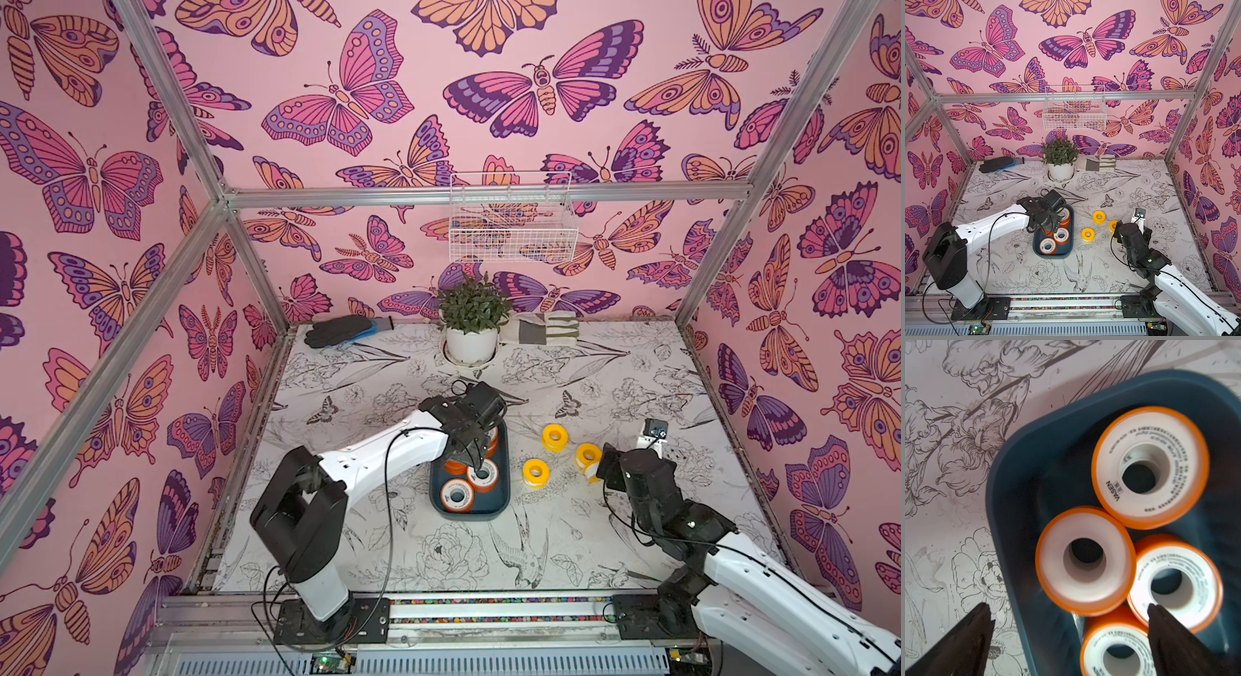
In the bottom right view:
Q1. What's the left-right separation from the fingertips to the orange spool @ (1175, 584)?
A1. Should be 9.0 centimeters right.

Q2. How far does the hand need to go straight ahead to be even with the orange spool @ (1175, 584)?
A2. The orange spool @ (1175, 584): 5.6 centimeters.

